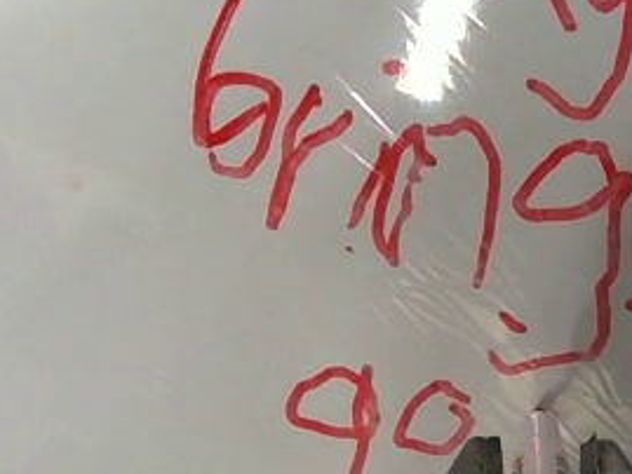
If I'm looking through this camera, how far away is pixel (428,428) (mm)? 209 mm
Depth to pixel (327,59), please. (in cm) 20.0 cm
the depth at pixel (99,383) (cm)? 22.9 cm
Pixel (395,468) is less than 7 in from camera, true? no
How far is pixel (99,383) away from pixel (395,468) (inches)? 2.6 in
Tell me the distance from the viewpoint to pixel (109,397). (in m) 0.229 m
